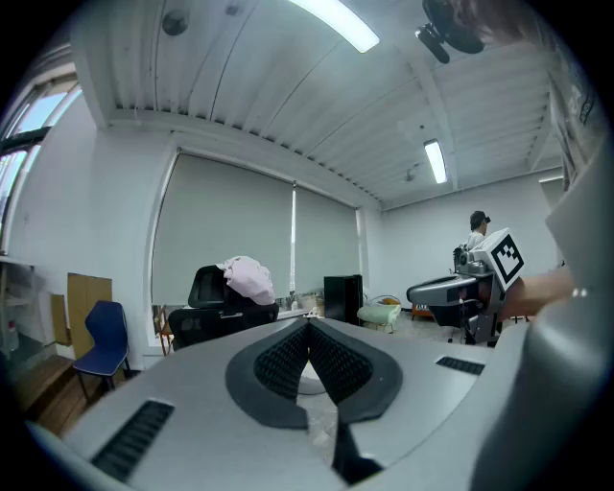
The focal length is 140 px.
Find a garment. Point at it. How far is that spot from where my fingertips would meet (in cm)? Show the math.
Where the fingertips would meet: at (316, 313), depth ≈ 11.0 cm
Garment: at (246, 275), depth ≈ 51.7 cm
Ahead = object depth - fingertip depth = 51.7 - 11.0 = 40.7 cm
Right of the fingertips ≈ -23.7 cm
Down from the fingertips ≈ 5.7 cm
Straight-line distance = √(ahead² + right² + down²) = √(40.7² + (-23.7)² + 5.7²) = 47.4 cm
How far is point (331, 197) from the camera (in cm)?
285.8
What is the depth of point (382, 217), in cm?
382.8
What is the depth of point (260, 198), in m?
1.981
